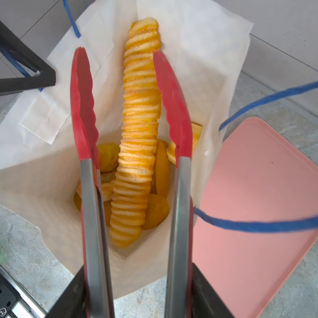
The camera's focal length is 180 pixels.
### Before approaching the long ridged baguette at <138, 138>, how far must I move horizontally and vertically to be lined up?
left by 0 cm; up by 1 cm

### how far left or right do the fingers have to go to be in line with the flat pink tray at <264, 205>
right by 28 cm

